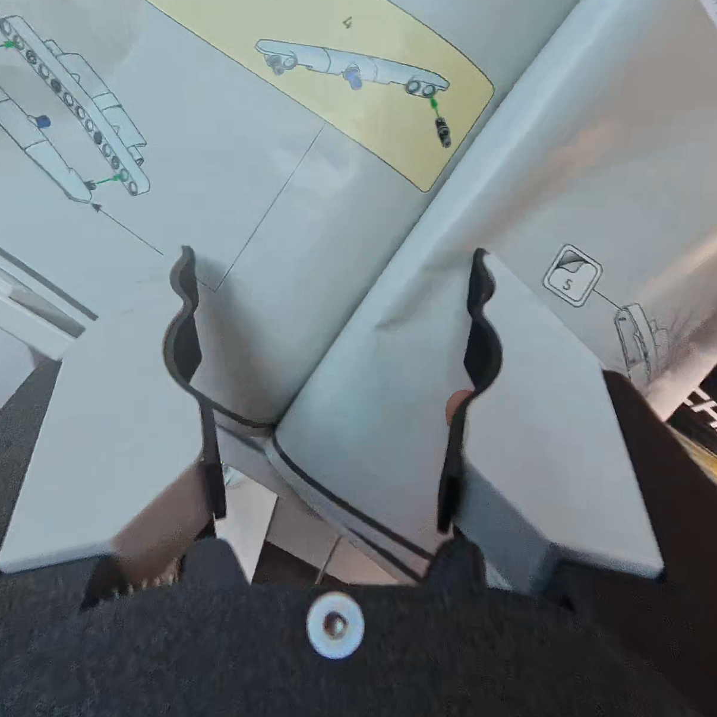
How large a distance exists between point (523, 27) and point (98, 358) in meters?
0.151

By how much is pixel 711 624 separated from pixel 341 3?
16.5 centimetres

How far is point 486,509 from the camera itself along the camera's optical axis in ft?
0.245

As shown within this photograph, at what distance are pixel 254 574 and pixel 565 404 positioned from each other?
0.298m

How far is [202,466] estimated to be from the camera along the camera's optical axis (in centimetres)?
7.2

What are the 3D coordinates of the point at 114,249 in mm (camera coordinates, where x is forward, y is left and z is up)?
(153, 83, 37)

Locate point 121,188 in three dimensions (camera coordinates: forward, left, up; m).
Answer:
(0.147, 0.079, 0.057)

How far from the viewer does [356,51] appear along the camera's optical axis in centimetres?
13.8

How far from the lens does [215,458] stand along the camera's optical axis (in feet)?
0.246

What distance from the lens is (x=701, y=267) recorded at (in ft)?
0.540

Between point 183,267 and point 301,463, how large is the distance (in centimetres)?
7.5

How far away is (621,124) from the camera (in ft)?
0.432

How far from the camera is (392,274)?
14.5 centimetres

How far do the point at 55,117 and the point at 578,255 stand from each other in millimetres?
170

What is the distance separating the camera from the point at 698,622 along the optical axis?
60mm

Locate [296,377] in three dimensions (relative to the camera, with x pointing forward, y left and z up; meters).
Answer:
(0.169, 0.023, -0.005)

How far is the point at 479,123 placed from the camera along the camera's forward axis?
14.2cm

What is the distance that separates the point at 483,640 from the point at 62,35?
183 millimetres
